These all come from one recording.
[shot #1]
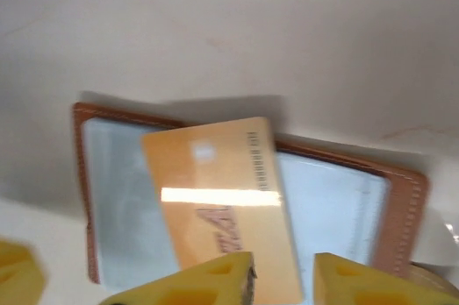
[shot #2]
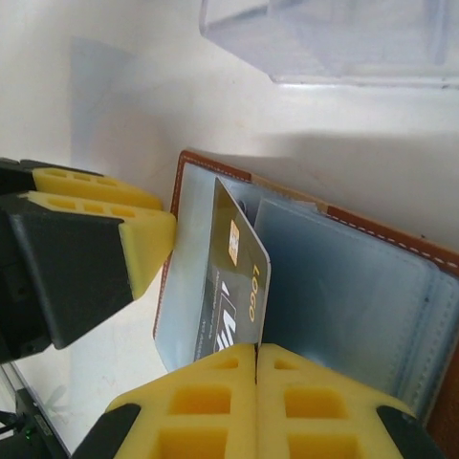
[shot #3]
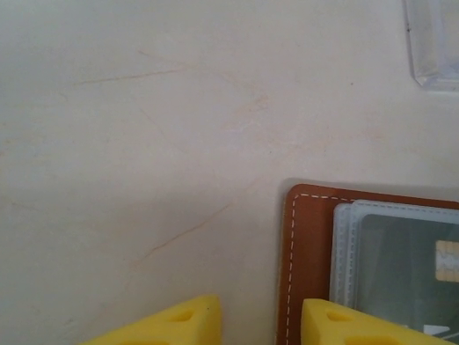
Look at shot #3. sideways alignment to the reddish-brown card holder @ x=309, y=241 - right by 0.013 m
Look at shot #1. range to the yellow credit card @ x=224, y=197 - 0.140 m
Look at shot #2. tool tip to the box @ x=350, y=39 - 0.099 m
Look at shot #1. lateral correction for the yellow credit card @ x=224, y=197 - left by 0.024 m
